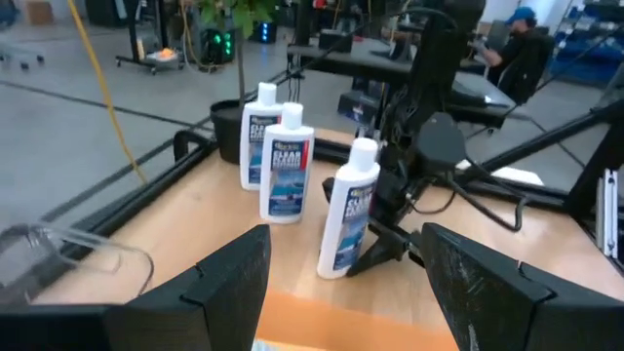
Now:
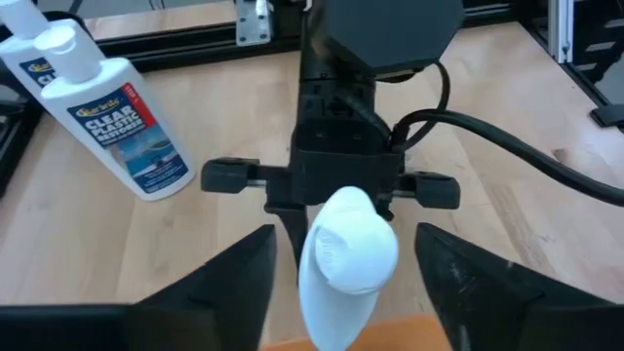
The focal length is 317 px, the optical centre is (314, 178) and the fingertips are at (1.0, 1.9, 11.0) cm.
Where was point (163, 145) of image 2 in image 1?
[299, 186]
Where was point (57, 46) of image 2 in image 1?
[293, 110]
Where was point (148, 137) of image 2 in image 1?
[296, 177]
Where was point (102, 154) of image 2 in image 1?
[266, 175]
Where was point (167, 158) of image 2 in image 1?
[295, 196]
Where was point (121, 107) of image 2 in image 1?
[296, 151]
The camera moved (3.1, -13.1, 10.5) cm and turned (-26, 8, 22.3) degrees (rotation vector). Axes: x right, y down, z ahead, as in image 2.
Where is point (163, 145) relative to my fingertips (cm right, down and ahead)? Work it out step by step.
Match in image 1: (299, 186)
Lens distortion: small
Without the rotation = (299, 186) rotated by (26, -8, -22.3) degrees = (225, 51)
Disparity in y = 51 − 145 = -94 px
Pixels from centre = 51 − 178 = -127 px
Depth = (focal length × move down − pixels from centre × move ahead) / disparity = (317 × (-13.1) − (-127) × 10.5) / (-94) = (-4152.7 − (-1333.5)) / (-94) = -2819.2 / (-94) = 30.0 cm
Right of the camera = (x − centre x) × depth / focal length = (163 − 314) × 30.0 / 317 = -14.3 cm
Down from the camera = (y − centre y) × depth / focal length = (145 − 178) × 30.0 / 317 = -3.1 cm
From the fingertips = (right, down, depth) − fingertips = (-14.3, -3.1, 30.0) − (1.0, 1.9, 11.0) = (-15.3, -5.0, 19.0) cm
Would closing now pinch that exact spot? no
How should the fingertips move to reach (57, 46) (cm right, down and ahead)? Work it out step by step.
Match in image 1: (293, 110)
Lens distortion: small
Without the rotation = (293, 110) rotated by (26, -8, -22.3) degrees = (174, -43)
Disparity in x = 174 − 57 = 117 px
Pixels from centre = 174 − 314 = -140 px
Depth = (focal length × move right − pixels from centre × move ahead) / disparity = (317 × 3.1 − (-140) × 10.5) / 117 = (982.7 − (-1470)) / 117 = 2452.7 / 117 = 21.0 cm
Right of the camera ≈ -17.3 cm
Down from the camera ≈ -8.9 cm
From the fingertips = (right, down, depth) − fingertips = (-17.3, -8.9, 21.0) − (1.0, 1.9, 11.0) = (-18.3, -10.8, 10.0) cm
Would closing now pinch that exact spot? no
